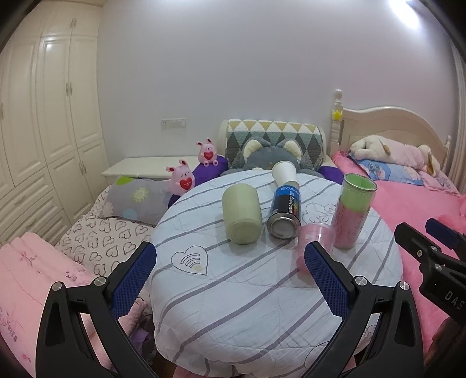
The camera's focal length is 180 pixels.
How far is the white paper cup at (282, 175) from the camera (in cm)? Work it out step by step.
Physical size ≈ 6.3 cm
Opposite edges: (273, 178), (296, 173)
Size in pixels = √((296 - 273)² + (178 - 173)²) = 24 px
Depth = focal length · physical size / size in pixels = 180 · 6.3 / 24 = 47.2 cm
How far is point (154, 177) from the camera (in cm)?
121.4
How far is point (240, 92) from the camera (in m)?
1.164
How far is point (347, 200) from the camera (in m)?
0.252
